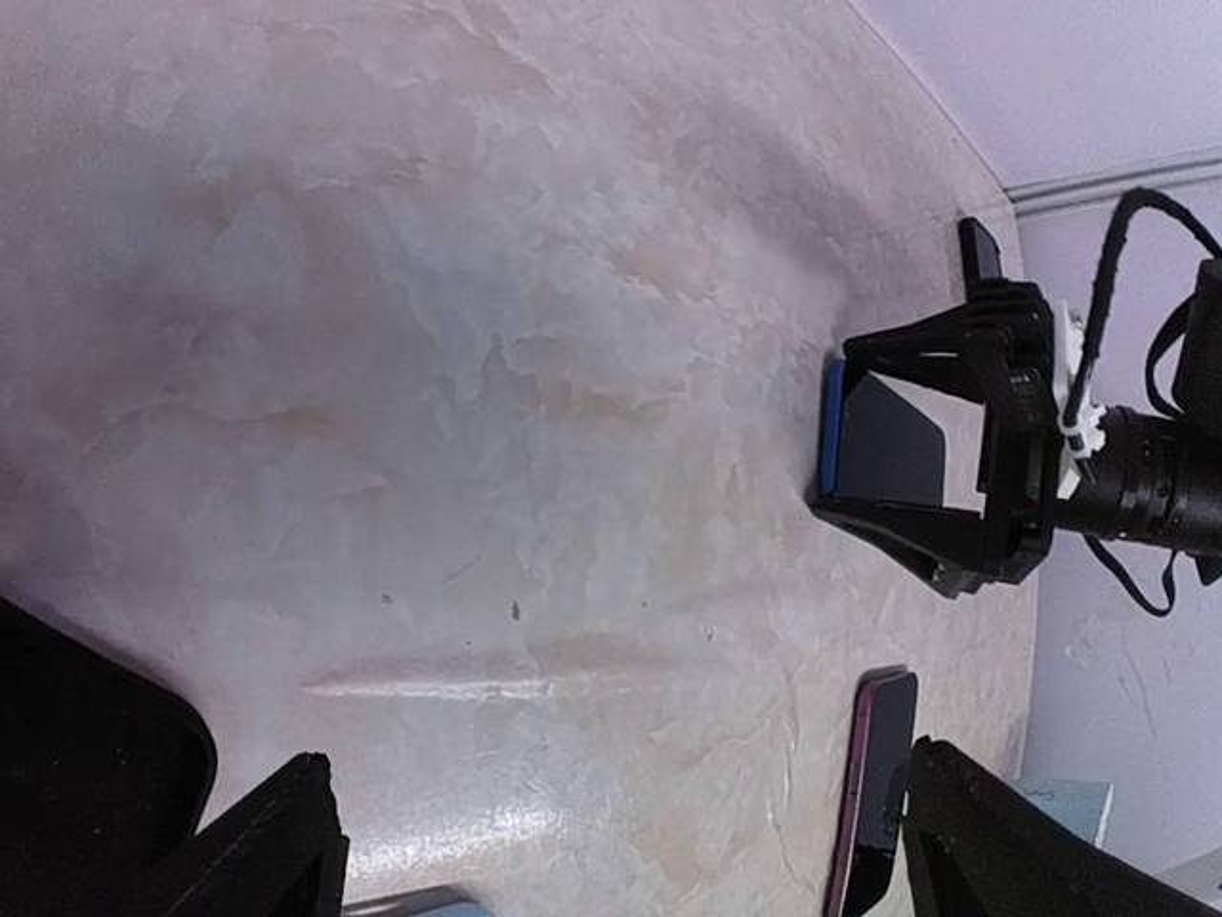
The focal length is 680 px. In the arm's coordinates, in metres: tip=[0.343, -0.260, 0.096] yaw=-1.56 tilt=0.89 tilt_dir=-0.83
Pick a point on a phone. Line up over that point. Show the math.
Phone: at (884, 711)
Spot straight below the gripper: (384, 686)
Error right in the image ≈ 0.268 m
Error up in the image ≈ -0.067 m
Image right, in the arm's axes = (cos(yaw), sin(yaw)) = (cos(-1.56), sin(-1.56)) = (0.011, -1.000)
Image up, in the arm's axes = (-sin(yaw), cos(yaw)) = (1.000, 0.011)
Move = error right · image right + error up · image up = 0.268 · (0.011, -1.000) + (-0.067) · (1.000, 0.011) = (-0.064, -0.269) m
New position = tip + move = (0.343, -0.260) + (-0.064, -0.269) = (0.279, -0.529) m
Distance to move = √((-0.064)² + (-0.269)²) = 0.277 m
Lined up to begin with (within 0.02 m)? 0.277 ≥ 0.02, so no
